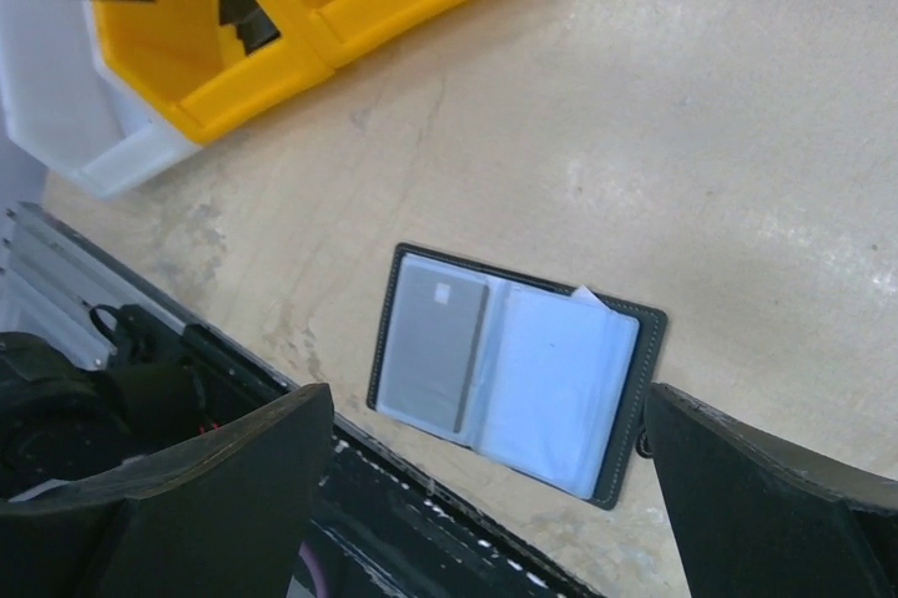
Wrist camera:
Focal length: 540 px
The lateral move that lines the hand up with the grey credit card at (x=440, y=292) is three centimetres to the left.
The distance separating the card holder at (x=514, y=366) from the fingertips is fourteen centimetres.
The approach-axis offset between the TCP and the grey credit card is thirteen centimetres.
